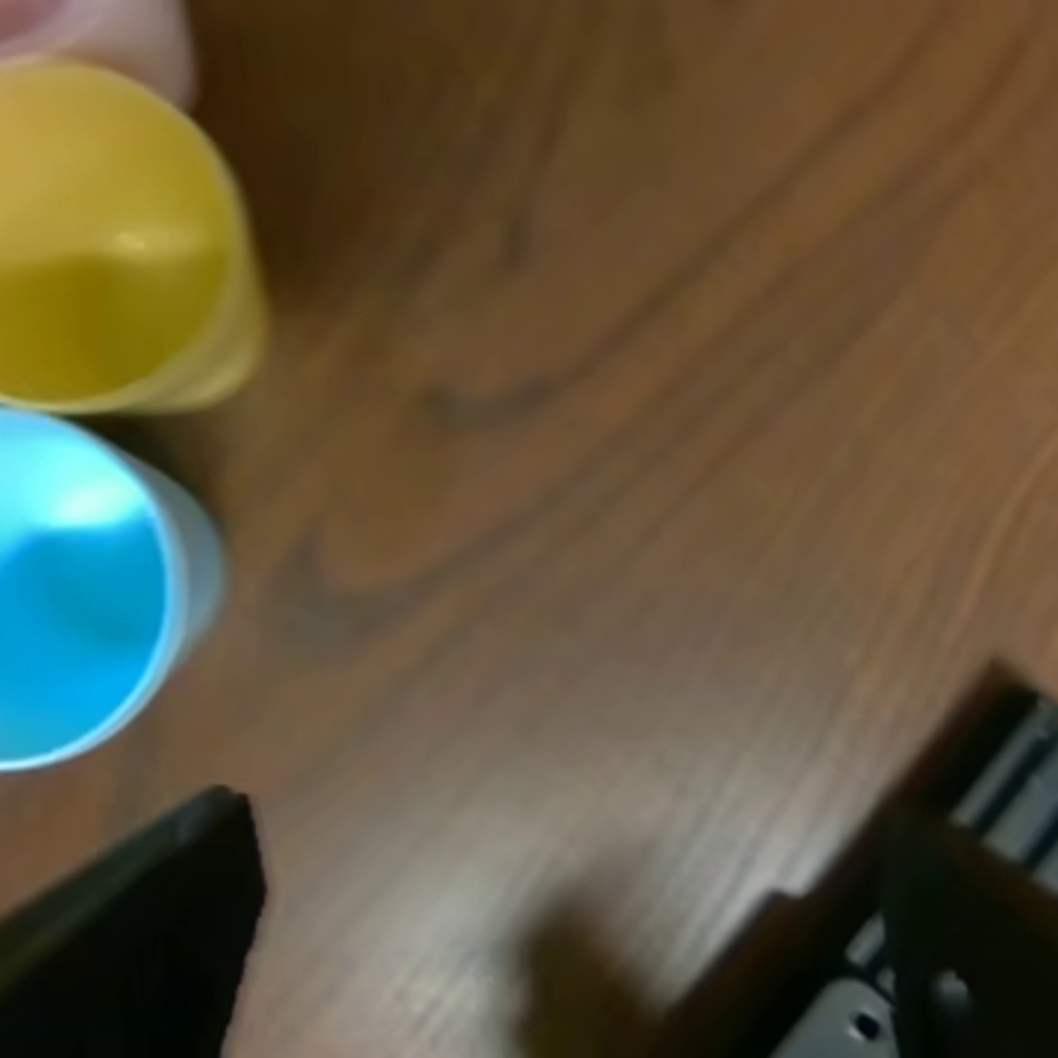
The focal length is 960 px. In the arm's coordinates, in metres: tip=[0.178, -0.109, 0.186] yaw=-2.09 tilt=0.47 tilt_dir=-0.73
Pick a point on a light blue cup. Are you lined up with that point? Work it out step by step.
Light blue cup: pixel (16, 559)
Where the gripper would land: (491, 659)
Gap right in the image ~ -0.136 m
Gap up in the image ~ 0.029 m
Image right, in the arm's axes = (cos(yaw), sin(yaw)) = (cos(-2.09), sin(-2.09)) = (-0.496, -0.868)
Image up, in the arm's axes = (-sin(yaw), cos(yaw)) = (0.868, -0.496)
Move = gap right * image right + gap up * image up = -0.136 * (-0.496, -0.868) + 0.029 * (0.868, -0.496) = (0.093, 0.104) m
New position = tip + move = (0.178, -0.109) + (0.093, 0.104) = (0.271, -0.005) m
Distance to move = sqrt(0.093**2 + 0.104**2) = 0.140 m
Lined up (within 0.02 m)? 0.140 >= 0.02, so no
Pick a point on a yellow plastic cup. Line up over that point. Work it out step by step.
Yellow plastic cup: pixel (60, 224)
Where the gripper would land: (491, 659)
Gap right in the image ~ -0.117 m
Gap up in the image ~ 0.118 m
Image right, in the arm's axes = (cos(yaw), sin(yaw)) = (cos(-2.09), sin(-2.09)) = (-0.496, -0.868)
Image up, in the arm's axes = (-sin(yaw), cos(yaw)) = (0.868, -0.496)
Move = gap right * image right + gap up * image up = -0.117 * (-0.496, -0.868) + 0.118 * (0.868, -0.496) = (0.160, 0.043) m
New position = tip + move = (0.178, -0.109) + (0.160, 0.043) = (0.338, -0.066) m
Distance to move = sqrt(0.160**2 + 0.043**2) = 0.166 m
Lined up before the move (within 0.02 m)? 0.166 >= 0.02, so no
